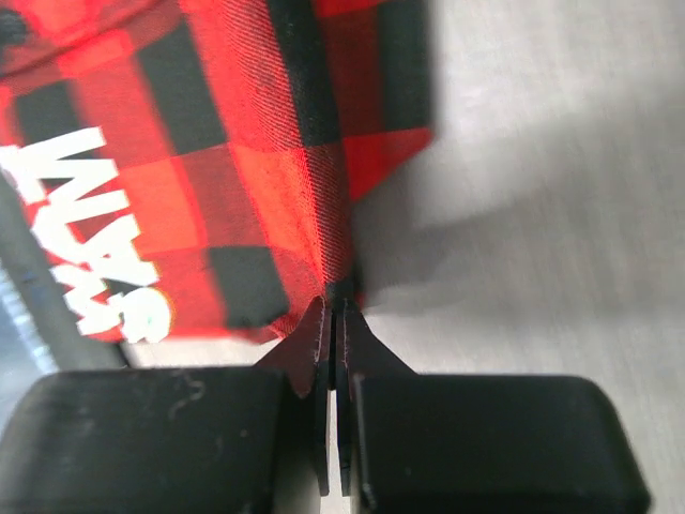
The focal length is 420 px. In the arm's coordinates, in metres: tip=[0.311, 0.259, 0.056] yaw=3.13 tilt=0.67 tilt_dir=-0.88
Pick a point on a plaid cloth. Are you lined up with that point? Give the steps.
Plaid cloth: pixel (239, 118)
Spot straight below the gripper: (382, 264)
Gap right in the image ≈ -0.044 m
Gap up in the image ≈ 0.062 m
Image right, in the arm's axes = (cos(yaw), sin(yaw)) = (cos(3.13), sin(3.13)) = (-1.000, 0.012)
Image up, in the arm's axes = (-sin(yaw), cos(yaw)) = (-0.012, -1.000)
Move = gap right × image right + gap up × image up = -0.044 × (-1.000, 0.012) + 0.062 × (-0.012, -1.000) = (0.043, -0.063) m
Target = tip + move = (0.311, 0.259) + (0.043, -0.063) = (0.354, 0.196) m
Length of the move = √(0.043² + (-0.063)²) = 0.076 m
Lined up (within 0.02 m)? 0.076 ≥ 0.02, so no
